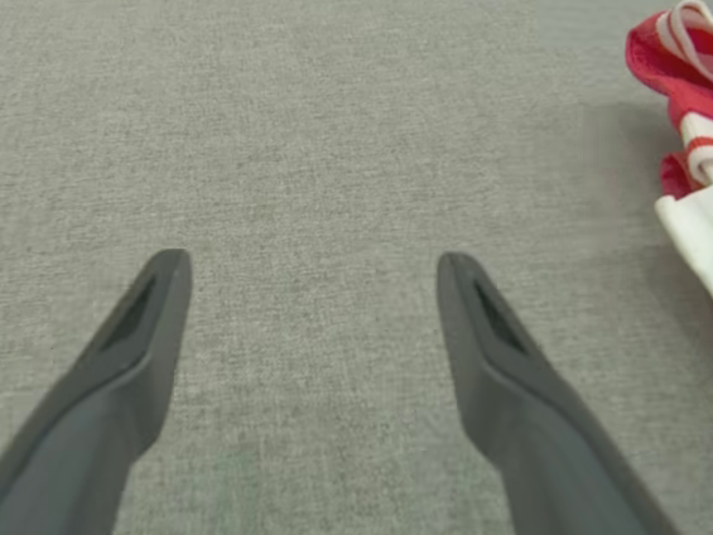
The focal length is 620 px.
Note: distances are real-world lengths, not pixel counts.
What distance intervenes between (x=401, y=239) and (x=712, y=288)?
0.08 meters

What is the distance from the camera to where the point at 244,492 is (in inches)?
5.30

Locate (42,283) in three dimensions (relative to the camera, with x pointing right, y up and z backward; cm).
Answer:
(-8.8, -0.5, -16.6)

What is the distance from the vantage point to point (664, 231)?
191mm

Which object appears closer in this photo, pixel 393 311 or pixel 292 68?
pixel 393 311

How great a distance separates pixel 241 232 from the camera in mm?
181

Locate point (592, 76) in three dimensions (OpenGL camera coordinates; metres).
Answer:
(0.091, 0.075, -0.247)

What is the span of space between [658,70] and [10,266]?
0.21 meters

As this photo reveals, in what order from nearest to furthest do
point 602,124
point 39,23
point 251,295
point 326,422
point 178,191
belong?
1. point 326,422
2. point 251,295
3. point 178,191
4. point 602,124
5. point 39,23

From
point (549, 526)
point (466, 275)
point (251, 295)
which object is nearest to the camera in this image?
point (549, 526)

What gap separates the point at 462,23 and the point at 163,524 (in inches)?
9.33

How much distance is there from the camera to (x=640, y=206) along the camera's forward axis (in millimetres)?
198

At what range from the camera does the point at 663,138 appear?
0.22 metres

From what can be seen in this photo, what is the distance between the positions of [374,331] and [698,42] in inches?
5.41

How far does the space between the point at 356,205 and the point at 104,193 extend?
0.264ft

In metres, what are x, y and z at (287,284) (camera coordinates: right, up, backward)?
(-0.019, -0.005, -0.170)

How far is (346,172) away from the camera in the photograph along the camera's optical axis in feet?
0.66

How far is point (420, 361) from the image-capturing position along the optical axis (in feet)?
0.52

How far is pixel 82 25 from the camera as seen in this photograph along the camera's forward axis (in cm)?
27.2

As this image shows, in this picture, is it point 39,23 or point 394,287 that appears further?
point 39,23

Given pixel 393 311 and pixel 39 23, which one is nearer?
pixel 393 311

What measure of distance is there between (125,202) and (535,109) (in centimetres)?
14.9

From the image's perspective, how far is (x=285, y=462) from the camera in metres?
0.14
